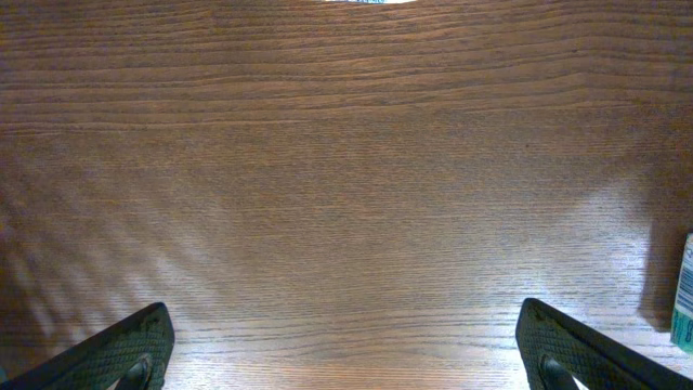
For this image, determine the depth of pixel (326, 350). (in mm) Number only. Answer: 253
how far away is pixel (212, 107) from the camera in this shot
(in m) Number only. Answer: 0.205
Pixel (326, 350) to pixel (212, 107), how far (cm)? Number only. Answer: 18.2
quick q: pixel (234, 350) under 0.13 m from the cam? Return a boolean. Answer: False
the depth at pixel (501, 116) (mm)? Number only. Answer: 193
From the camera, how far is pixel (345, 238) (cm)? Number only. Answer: 22.4
